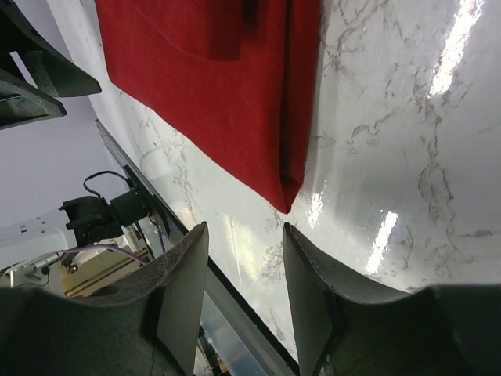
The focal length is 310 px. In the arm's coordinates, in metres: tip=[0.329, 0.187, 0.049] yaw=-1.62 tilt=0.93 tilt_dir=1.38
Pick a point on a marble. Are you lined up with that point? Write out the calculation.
Marble: pixel (399, 200)
Spot straight below the gripper: (288, 205)
Gap right in the picture ≈ 0.046 m
Gap up in the picture ≈ 0.034 m
Picture right, in the arm's axes = (cos(yaw), sin(yaw)) = (cos(-1.62), sin(-1.62)) = (-0.049, -0.999)
Picture up, in the arm's axes = (-sin(yaw), cos(yaw)) = (0.999, -0.049)
Move = gap right · picture right + gap up · picture up = 0.046 · (-0.049, -0.999) + 0.034 · (0.999, -0.049) = (0.032, -0.048) m
Target = tip + move = (0.329, 0.187) + (0.032, -0.048) = (0.361, 0.139) m
Length of the move = √(0.032² + (-0.048)²) = 0.058 m
Lined up (within 0.02 m)? 0.058 ≥ 0.02, so no
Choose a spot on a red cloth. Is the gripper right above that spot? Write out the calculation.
Red cloth: pixel (236, 92)
Spot straight below the gripper: (288, 205)
Gap right in the picture ≈ -0.034 m
Gap up in the picture ≈ 0.052 m
Picture right, in the arm's axes = (cos(yaw), sin(yaw)) = (cos(-1.62), sin(-1.62)) = (-0.049, -0.999)
Picture up, in the arm's axes = (-sin(yaw), cos(yaw)) = (0.999, -0.049)
Move = gap right · picture right + gap up · picture up = -0.034 · (-0.049, -0.999) + 0.052 · (0.999, -0.049) = (0.054, 0.031) m
Target = tip + move = (0.329, 0.187) + (0.054, 0.031) = (0.383, 0.218) m
Length of the move = √(0.054² + 0.031²) = 0.062 m
Lined up (within 0.02 m)? 0.062 ≥ 0.02, so no
